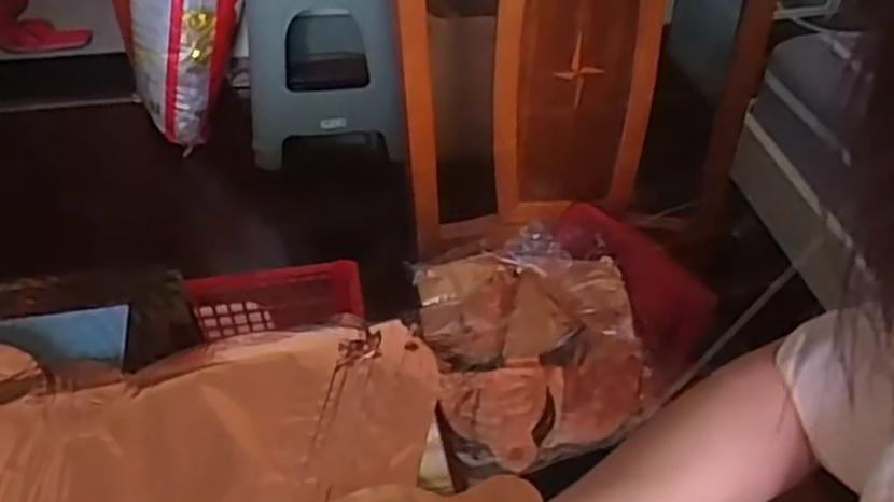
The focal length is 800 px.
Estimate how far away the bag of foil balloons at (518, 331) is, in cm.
93.6
